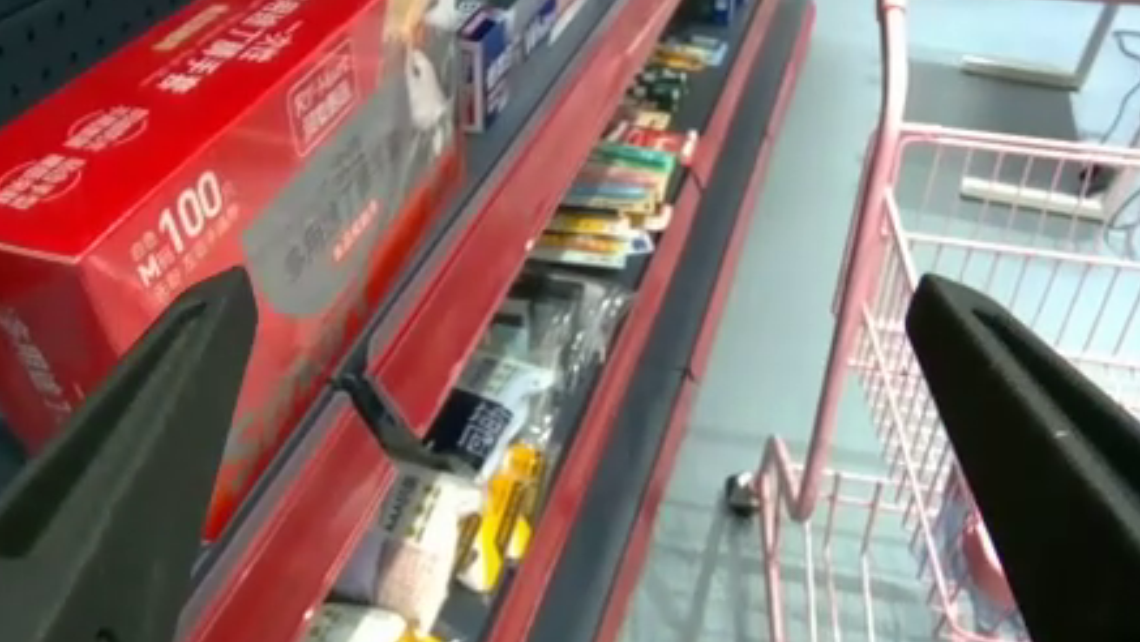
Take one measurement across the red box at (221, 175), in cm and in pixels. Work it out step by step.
Actual span ≈ 12.4 cm
Edge pixels: (133, 43), (338, 350)
Apparent span = √((338 - 133)² + (350 - 43)²) = 369 px
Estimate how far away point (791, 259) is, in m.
1.738
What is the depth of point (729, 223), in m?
1.619
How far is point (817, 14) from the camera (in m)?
2.450
